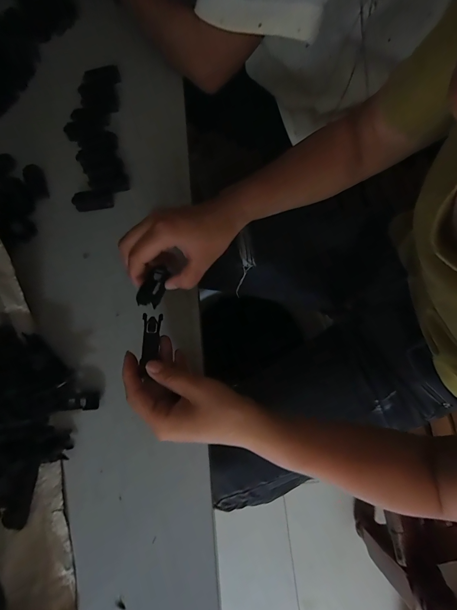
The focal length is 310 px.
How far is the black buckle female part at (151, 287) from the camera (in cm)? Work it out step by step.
Endpoints: (163, 266), (144, 306)
Real size ≈ 4.5 cm
Size in pixels = √((163 − 144)² + (306 − 266)²) = 44 px
Distance = focal length × real size / size in pixels = 310 × 4.5 / 44 = 31.7 cm
